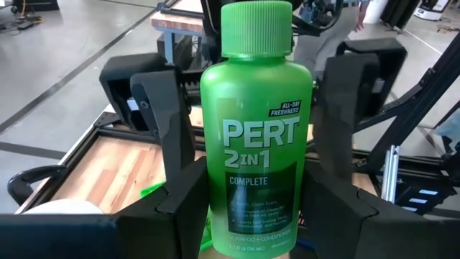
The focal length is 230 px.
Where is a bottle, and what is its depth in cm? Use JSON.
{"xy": [256, 86], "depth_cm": 6.8}
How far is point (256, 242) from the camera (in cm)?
8.6
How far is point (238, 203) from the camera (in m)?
0.081
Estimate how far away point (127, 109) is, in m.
0.165
